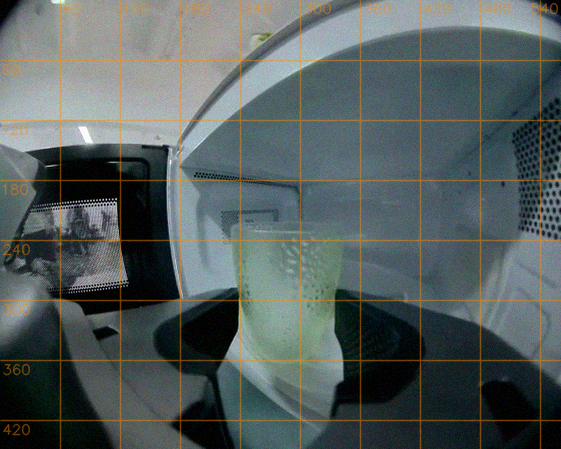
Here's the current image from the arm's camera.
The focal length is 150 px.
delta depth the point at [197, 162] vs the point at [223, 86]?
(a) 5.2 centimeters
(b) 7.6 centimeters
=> (b) 7.6 centimeters
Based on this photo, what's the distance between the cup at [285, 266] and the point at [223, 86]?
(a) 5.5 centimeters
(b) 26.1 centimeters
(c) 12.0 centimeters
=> (c) 12.0 centimeters
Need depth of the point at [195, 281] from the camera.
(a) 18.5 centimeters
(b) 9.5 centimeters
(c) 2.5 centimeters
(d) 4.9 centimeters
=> (a) 18.5 centimeters
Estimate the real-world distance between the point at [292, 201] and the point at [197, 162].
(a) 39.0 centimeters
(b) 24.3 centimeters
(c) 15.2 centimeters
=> (b) 24.3 centimeters
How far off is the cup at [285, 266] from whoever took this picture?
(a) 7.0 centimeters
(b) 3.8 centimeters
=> (a) 7.0 centimeters
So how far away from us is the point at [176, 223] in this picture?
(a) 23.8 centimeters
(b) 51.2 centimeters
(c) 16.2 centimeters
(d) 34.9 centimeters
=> (c) 16.2 centimeters
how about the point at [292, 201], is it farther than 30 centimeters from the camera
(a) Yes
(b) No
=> (a) Yes
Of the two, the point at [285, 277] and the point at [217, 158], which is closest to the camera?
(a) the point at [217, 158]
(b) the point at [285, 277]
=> (b) the point at [285, 277]
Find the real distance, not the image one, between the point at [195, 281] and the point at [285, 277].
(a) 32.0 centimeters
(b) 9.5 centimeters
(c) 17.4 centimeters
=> (c) 17.4 centimeters
